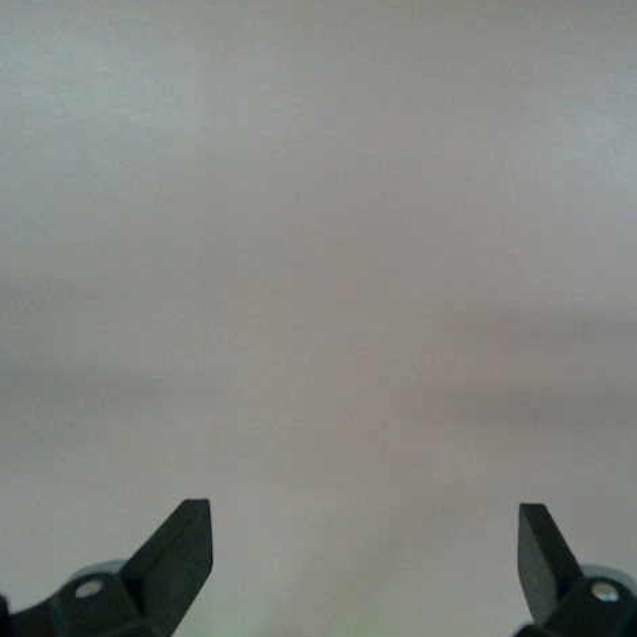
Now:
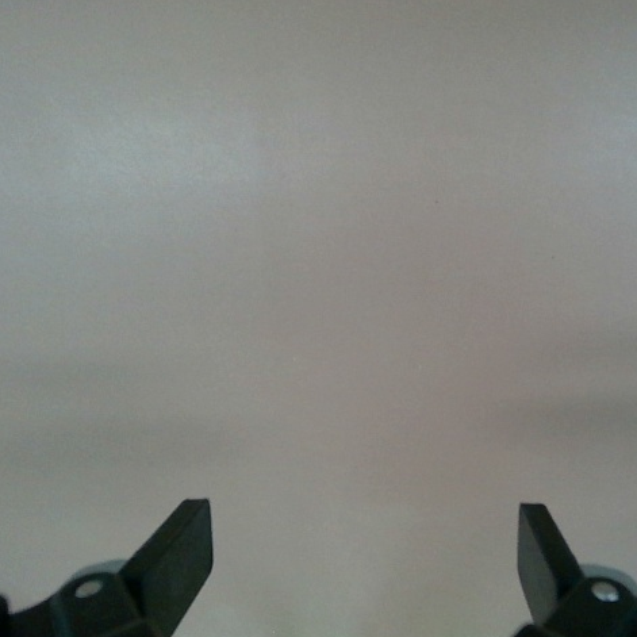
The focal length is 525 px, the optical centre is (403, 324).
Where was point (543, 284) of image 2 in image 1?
[497, 281]
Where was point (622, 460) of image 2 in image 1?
[555, 464]
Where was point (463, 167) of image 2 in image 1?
[429, 146]
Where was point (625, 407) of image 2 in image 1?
[564, 413]
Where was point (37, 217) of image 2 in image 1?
out of view
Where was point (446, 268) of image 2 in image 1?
[400, 253]
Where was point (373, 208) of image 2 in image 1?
[328, 179]
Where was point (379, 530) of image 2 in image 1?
[301, 519]
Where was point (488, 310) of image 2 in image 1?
[439, 301]
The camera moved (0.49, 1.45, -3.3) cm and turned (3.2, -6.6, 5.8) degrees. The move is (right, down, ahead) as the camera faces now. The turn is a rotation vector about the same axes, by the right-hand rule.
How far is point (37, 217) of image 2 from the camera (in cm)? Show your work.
Same point in image 1: out of view, so can't triangulate
Estimated depth ≈ 52.7 cm
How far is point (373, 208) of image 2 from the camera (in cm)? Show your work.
Same point in image 1: (328, 179)
Lens distortion: small
With the camera's turn undone = (328, 179) rotated by (-3.2, 6.6, -5.8) degrees = (377, 217)
Shift in y = 217 - 208 = 9 px, too small to triangulate
Estimated depth ≈ 52.0 cm
